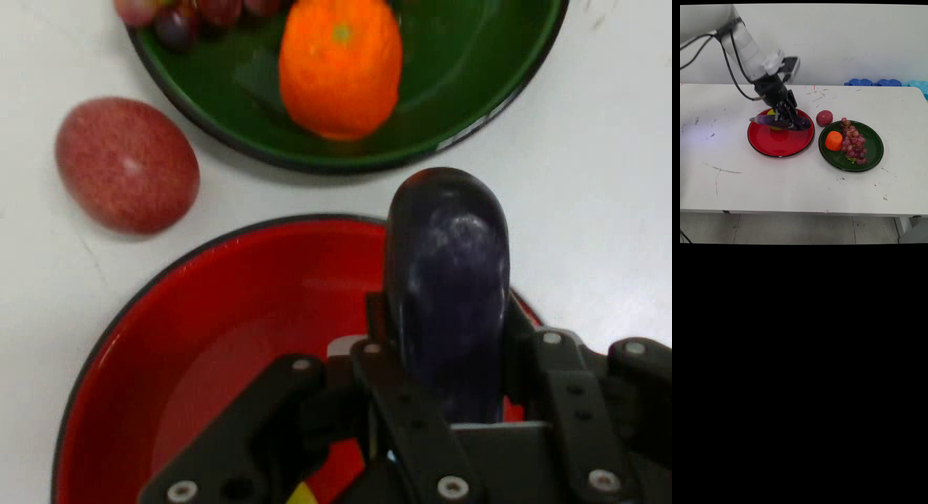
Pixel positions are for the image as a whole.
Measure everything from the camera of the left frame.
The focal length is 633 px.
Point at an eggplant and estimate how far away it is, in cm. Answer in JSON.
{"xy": [448, 289], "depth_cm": 16.5}
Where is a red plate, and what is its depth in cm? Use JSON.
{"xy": [210, 337], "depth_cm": 31.4}
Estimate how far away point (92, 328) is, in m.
0.324
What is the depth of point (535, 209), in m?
0.319
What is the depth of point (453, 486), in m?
0.094
